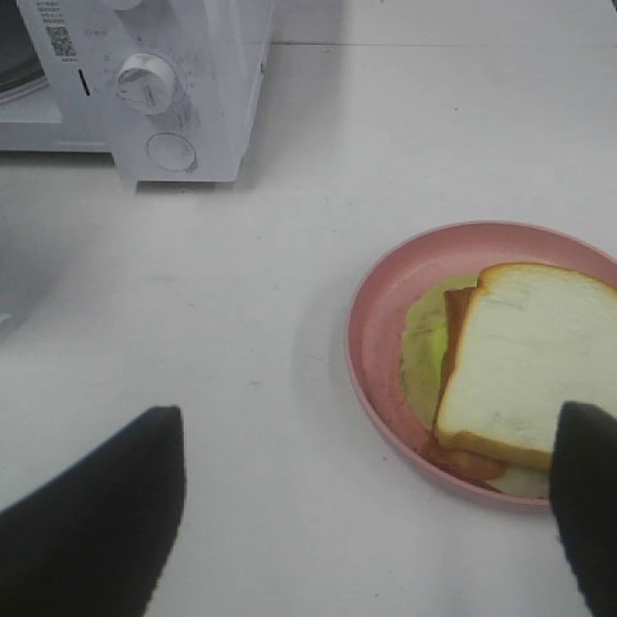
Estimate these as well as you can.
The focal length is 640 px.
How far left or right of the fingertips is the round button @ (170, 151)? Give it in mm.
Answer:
Left by 143 millimeters.
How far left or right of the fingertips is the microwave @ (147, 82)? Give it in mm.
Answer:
Left by 140 millimeters.
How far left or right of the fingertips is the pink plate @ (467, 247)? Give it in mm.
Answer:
Right by 79 millimeters.
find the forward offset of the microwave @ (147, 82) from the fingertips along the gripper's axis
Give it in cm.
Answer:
About 34.9 centimeters.
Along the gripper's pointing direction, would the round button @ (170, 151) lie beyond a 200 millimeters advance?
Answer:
Yes.
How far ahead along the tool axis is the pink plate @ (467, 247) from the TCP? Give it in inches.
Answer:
About 13.5 inches.
